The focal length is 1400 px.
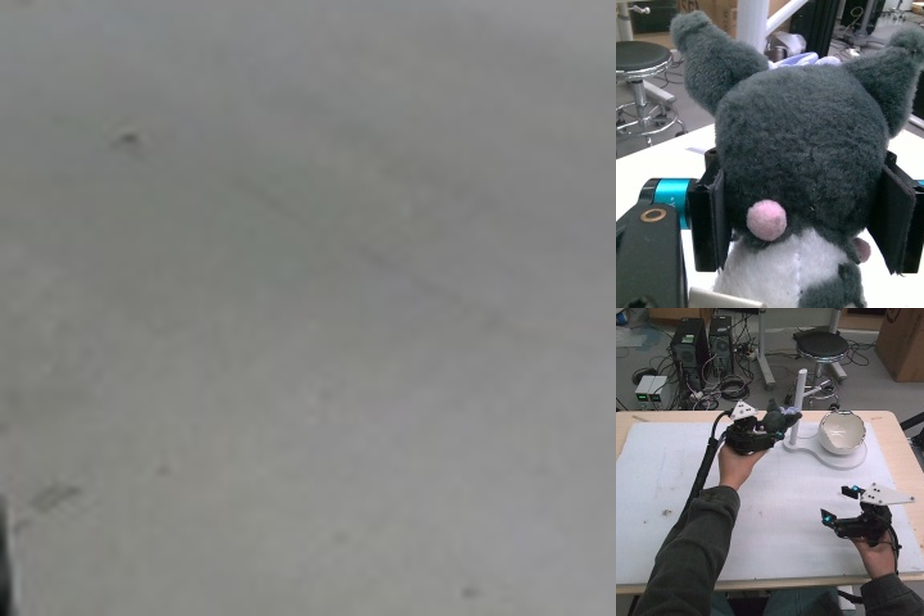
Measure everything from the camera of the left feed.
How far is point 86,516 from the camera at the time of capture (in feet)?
0.861

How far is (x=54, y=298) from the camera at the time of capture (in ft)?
1.069

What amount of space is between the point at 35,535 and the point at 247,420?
4.8 centimetres

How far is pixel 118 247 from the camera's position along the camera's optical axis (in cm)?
34.3

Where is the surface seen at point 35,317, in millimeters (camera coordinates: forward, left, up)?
(320, 60, -3)

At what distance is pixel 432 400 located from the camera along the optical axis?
28.2cm

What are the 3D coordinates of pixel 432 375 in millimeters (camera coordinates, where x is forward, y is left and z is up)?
(289, -26, -14)

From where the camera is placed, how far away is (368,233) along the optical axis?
33.8cm

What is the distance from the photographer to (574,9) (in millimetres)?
440

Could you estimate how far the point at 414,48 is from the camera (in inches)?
16.82

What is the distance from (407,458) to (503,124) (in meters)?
0.142

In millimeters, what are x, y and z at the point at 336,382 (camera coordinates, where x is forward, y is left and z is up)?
(290, -7, -16)

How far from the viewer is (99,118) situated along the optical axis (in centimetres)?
40.2

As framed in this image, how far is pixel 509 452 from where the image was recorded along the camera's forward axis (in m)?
0.267
